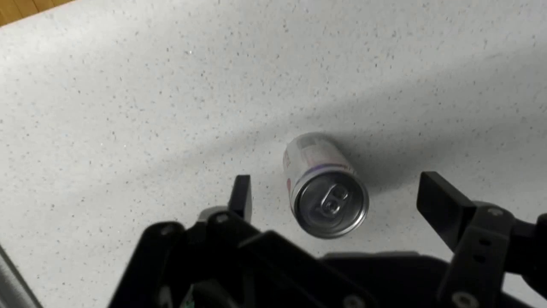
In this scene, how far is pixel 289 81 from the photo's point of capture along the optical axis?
296mm

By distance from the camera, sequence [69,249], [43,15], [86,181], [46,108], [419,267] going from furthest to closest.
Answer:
[69,249] > [86,181] > [46,108] > [43,15] > [419,267]

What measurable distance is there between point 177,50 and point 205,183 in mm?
132

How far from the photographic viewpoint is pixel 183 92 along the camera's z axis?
0.295 m

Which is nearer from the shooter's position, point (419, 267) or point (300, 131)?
point (419, 267)

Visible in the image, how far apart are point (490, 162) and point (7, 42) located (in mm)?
480

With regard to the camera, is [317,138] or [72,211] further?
[72,211]

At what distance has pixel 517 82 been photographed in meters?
0.307

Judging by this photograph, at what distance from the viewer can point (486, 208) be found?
0.383 feet

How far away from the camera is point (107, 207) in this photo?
1.068 ft

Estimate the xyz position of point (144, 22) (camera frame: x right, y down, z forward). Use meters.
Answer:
(-0.117, -0.113, 0.276)

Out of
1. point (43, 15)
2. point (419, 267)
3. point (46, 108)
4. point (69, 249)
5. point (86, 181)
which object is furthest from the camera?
point (69, 249)

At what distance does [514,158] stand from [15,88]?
1.636 ft

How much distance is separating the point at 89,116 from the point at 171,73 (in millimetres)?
90

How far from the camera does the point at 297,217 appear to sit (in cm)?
22.3

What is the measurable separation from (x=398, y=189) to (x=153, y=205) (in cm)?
26.1

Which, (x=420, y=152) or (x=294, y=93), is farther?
(x=420, y=152)

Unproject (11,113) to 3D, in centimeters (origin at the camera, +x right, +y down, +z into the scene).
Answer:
(-24.9, -3.5, 29.3)

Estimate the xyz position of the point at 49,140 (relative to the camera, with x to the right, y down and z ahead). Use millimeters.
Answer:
(-220, -10, 302)

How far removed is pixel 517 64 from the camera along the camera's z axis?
30.1cm

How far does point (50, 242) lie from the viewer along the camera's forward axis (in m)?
0.334

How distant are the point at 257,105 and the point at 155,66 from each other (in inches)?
3.93

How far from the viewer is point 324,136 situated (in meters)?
0.309
